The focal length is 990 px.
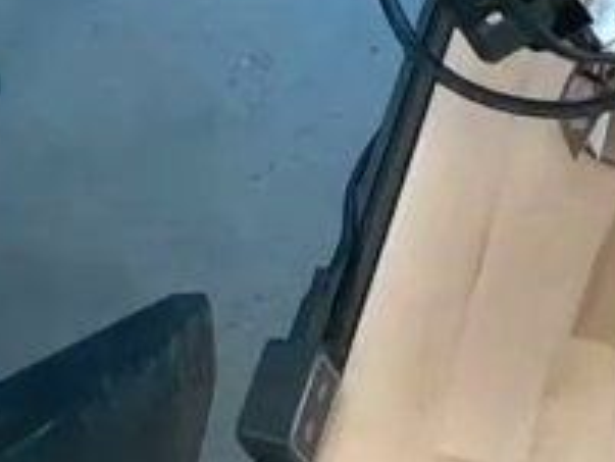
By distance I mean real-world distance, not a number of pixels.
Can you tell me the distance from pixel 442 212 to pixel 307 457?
147mm

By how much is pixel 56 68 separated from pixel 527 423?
136.8 cm

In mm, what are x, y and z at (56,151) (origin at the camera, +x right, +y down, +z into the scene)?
(-377, -127, 1617)

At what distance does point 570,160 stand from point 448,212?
7.4cm

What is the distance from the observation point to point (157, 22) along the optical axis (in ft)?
5.594

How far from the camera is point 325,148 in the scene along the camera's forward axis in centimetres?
154.9

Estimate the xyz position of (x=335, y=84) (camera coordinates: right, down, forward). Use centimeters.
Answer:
(5.0, -23.7, 159.8)

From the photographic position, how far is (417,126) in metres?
0.551

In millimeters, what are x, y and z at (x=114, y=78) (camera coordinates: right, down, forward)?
(-301, -250, 1665)

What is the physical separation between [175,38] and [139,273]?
0.421 metres

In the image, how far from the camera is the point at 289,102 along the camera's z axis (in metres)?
1.596

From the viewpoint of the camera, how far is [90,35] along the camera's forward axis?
1.710m

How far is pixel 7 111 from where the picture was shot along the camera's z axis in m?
1.665

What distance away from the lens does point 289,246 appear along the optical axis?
1.489m

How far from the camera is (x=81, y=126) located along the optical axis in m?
1.631

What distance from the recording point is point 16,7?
1758mm
